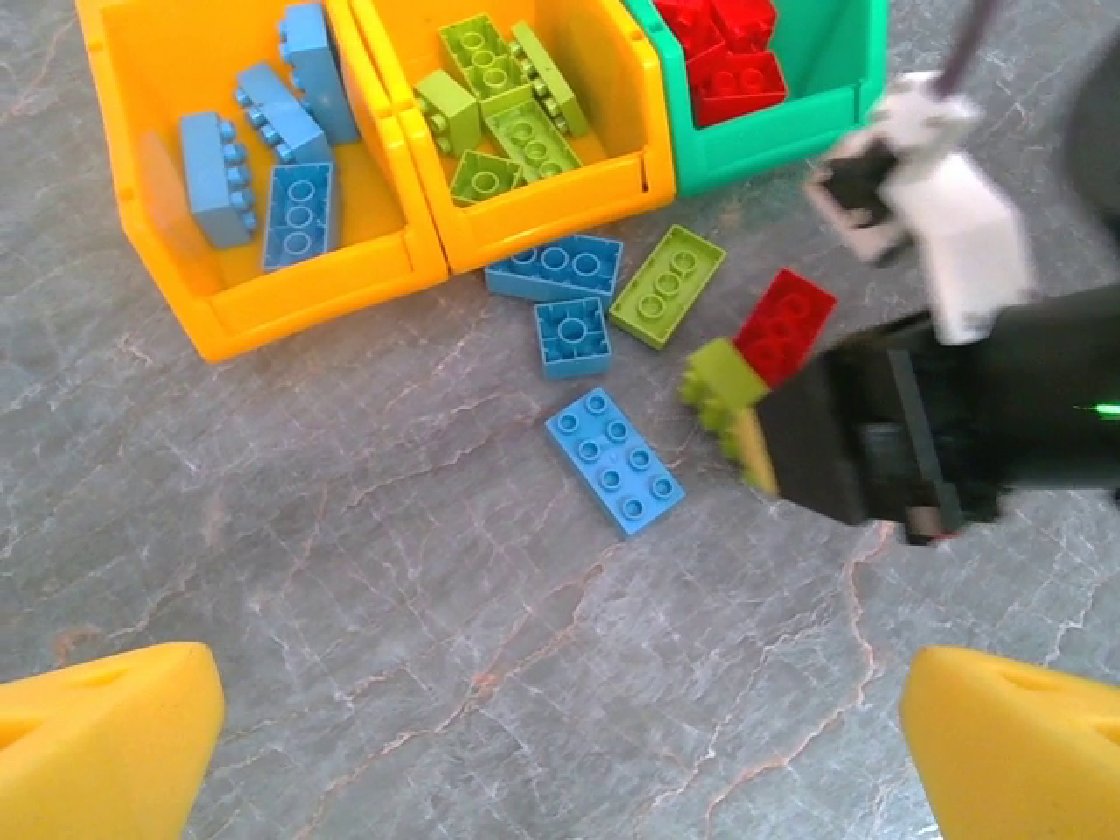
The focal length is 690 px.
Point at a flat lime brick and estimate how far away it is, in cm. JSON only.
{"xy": [667, 284], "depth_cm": 35.1}
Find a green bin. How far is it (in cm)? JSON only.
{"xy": [753, 149], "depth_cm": 34.6}
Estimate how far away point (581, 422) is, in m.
0.312
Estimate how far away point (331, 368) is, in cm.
34.3
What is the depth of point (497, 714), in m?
0.286
